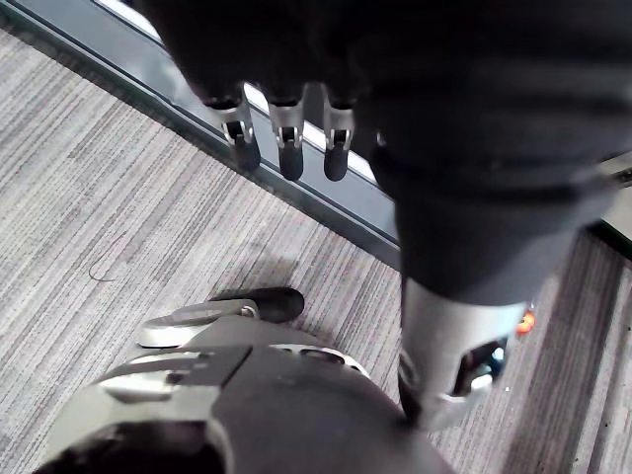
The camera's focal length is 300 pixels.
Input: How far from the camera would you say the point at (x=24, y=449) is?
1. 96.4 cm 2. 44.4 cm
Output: 2
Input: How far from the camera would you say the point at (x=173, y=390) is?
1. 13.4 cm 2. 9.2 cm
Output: 1
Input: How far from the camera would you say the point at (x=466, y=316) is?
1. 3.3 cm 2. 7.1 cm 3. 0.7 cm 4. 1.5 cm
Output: 2
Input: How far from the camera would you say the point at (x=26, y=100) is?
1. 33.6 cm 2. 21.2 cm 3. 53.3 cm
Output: 3
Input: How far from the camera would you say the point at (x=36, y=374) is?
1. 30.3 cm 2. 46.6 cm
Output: 2
